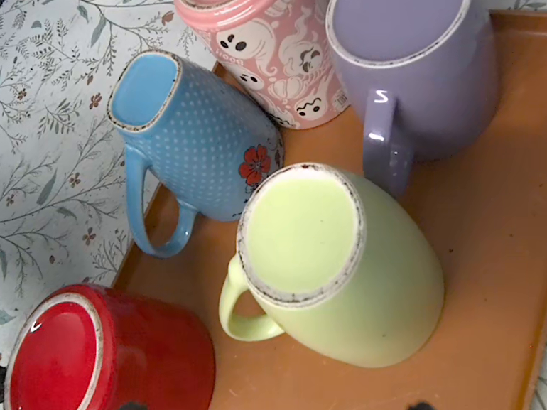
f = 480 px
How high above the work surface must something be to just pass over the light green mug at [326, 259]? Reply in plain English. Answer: It reaches 10.5 cm.
